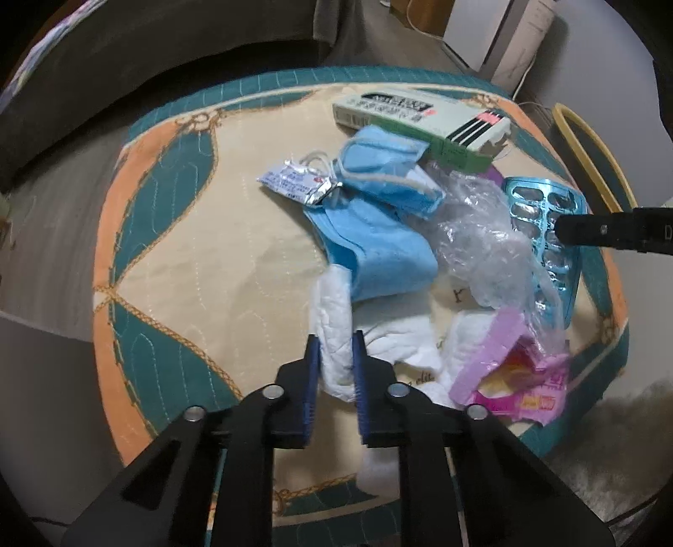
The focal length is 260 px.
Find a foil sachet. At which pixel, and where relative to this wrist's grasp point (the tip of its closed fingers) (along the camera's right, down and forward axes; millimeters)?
(294,182), offset (-27, -94, 22)

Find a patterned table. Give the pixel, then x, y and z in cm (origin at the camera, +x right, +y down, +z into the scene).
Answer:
(176, 269), at (-10.3, -0.5, 14.4)

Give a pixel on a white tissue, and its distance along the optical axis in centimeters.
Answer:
(334, 311), 11.7 centimeters

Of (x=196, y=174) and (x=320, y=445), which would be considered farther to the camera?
(x=196, y=174)

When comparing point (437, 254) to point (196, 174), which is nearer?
point (437, 254)

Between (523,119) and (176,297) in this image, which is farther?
(523,119)

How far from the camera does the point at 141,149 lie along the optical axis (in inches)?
6.67

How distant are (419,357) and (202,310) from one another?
0.125 m

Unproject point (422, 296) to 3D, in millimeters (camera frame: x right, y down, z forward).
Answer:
(51, 11, 147)

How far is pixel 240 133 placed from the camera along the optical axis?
0.183m

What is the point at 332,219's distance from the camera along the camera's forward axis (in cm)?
14.0

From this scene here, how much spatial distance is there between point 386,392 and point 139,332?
5.92 inches

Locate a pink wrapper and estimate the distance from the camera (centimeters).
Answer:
(522, 378), 10.8 centimeters

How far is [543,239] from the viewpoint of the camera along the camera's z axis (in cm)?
12.3

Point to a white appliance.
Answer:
(504,38)

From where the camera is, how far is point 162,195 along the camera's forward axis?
6.29 inches

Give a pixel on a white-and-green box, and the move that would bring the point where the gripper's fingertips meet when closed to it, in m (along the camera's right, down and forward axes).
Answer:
[420, 122], offset (0.054, -0.135, 0.010)

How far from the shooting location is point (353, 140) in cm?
15.4

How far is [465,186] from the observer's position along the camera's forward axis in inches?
5.13

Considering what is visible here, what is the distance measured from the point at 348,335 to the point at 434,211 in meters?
0.075

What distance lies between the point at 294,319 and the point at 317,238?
0.171 feet

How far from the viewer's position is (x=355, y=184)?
5.63 inches

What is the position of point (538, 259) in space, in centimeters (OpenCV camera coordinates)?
(12.5, -1.1, 12.6)
